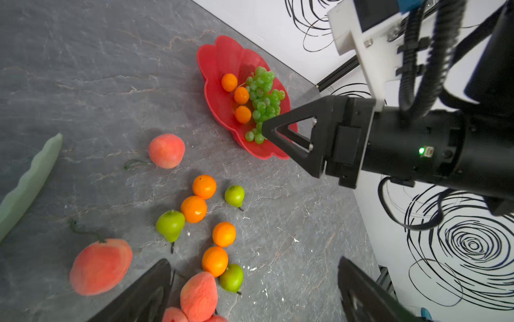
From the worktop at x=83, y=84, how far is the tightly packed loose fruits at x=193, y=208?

The distance is about 7.6 inches.

